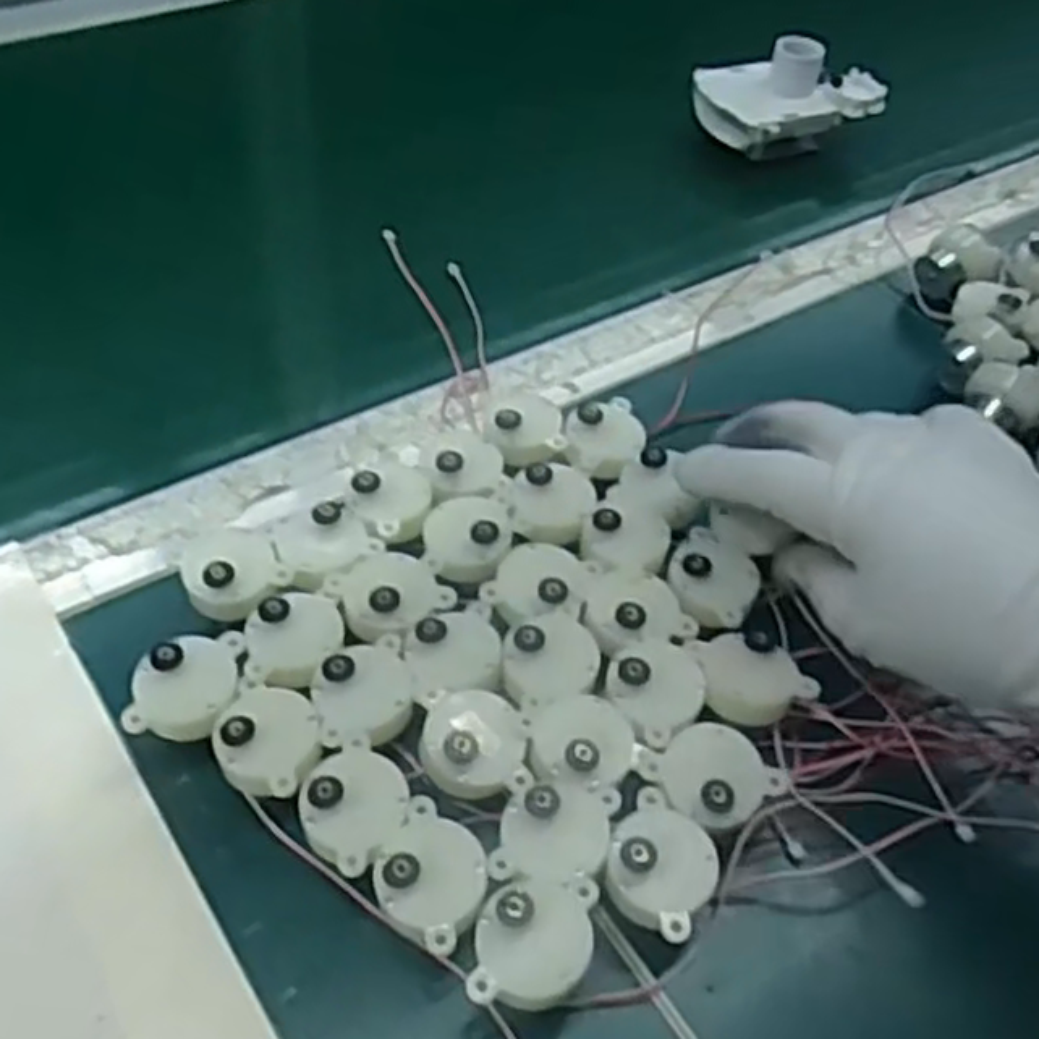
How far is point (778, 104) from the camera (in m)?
0.605
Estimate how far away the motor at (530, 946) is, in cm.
31.2
